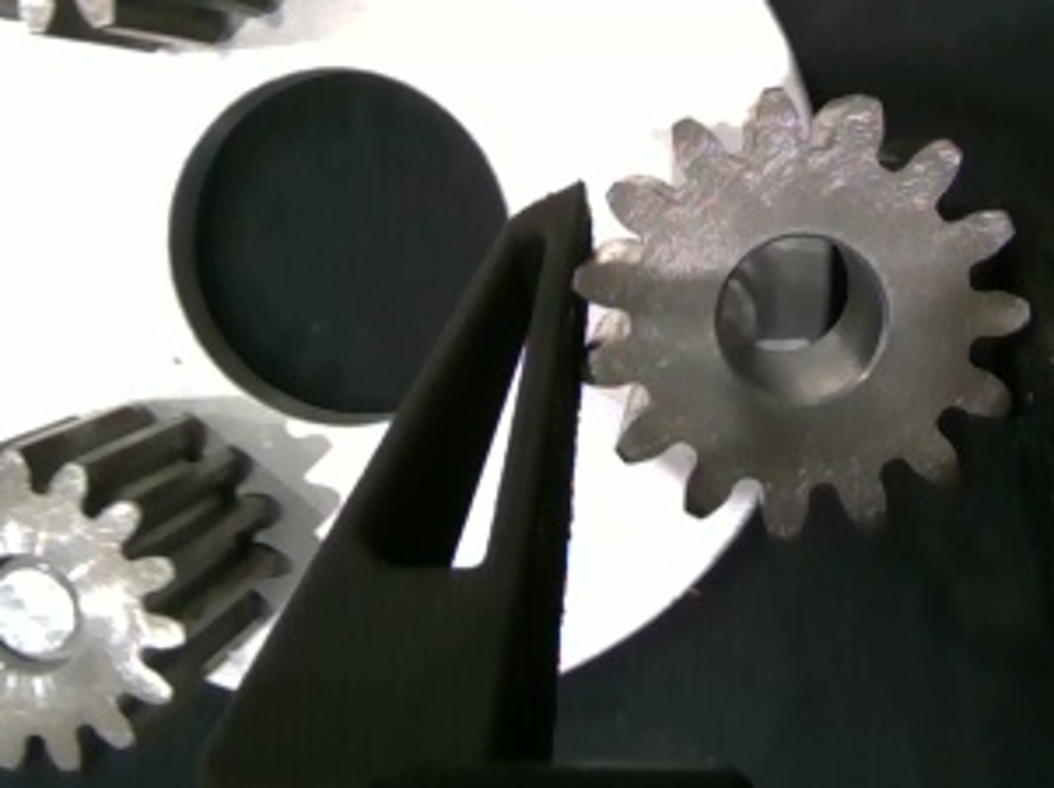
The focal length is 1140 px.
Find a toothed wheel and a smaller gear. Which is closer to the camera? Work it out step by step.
Toothed wheel: at (796, 390), depth ≈ 11.0 cm
Smaller gear: at (78, 569), depth ≈ 13.9 cm
Depths: 11.0 < 13.9
Closer to the camera: toothed wheel
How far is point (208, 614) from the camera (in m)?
0.147
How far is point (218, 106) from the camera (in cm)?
15.9
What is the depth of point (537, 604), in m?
0.082
